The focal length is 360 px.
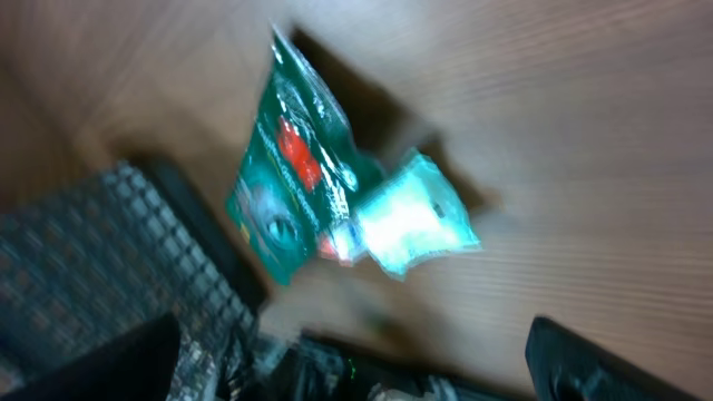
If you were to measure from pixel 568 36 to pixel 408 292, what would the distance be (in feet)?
0.934

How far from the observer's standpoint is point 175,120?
0.444 meters

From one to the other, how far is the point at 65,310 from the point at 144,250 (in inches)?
4.09

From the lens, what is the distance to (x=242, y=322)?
0.569 m

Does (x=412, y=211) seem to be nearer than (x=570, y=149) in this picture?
No

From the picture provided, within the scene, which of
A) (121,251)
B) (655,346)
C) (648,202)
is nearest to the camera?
(648,202)

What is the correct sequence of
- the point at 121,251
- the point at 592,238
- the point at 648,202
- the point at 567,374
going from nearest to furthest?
the point at 567,374 → the point at 648,202 → the point at 592,238 → the point at 121,251

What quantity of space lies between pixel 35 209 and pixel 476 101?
1.564ft

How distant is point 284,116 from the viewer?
11.99 inches

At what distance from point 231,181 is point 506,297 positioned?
0.339 m

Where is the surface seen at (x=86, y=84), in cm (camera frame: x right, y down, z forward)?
(-38.5, -16.6, 51.6)

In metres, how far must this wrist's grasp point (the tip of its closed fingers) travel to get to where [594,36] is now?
0.191

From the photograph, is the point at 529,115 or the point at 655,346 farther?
the point at 655,346

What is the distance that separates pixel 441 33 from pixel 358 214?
16.2 cm

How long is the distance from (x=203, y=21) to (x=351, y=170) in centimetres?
19.6

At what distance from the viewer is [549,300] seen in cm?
29.6

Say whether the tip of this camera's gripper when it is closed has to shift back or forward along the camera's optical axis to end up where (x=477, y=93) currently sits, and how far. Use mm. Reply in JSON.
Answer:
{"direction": "forward", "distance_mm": 135}

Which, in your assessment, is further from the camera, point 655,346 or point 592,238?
point 655,346

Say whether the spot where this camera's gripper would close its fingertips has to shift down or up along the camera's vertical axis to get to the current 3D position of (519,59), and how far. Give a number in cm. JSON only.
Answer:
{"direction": "up", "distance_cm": 11.5}

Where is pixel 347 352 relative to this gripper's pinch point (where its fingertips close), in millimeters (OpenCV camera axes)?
(-9, 203, 464)

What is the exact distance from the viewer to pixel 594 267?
257 millimetres

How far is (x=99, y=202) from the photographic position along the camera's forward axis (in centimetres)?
44.4

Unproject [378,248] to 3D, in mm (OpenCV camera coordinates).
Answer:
(23, 45, 331)

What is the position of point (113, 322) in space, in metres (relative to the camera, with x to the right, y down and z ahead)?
(-0.294, 0.151, 0.439)

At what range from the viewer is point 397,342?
0.477 metres

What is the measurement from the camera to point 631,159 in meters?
0.205

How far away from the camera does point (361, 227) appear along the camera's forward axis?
1.078ft
